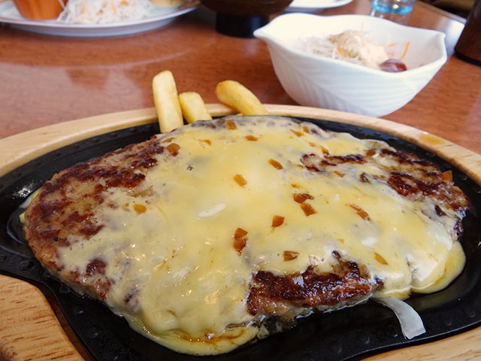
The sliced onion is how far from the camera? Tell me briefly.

Maybe 205 mm.

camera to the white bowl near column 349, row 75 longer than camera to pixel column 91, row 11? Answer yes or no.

no

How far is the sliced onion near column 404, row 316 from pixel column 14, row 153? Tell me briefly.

The distance is about 202 mm.

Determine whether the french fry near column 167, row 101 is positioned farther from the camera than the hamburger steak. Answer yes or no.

yes

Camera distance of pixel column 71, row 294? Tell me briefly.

That's 204 mm.

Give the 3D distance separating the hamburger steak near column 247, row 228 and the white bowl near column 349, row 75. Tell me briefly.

My estimate is 149 mm.

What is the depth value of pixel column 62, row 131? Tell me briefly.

Somewhere near 274 mm.

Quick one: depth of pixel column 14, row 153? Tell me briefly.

It's 256 mm away.

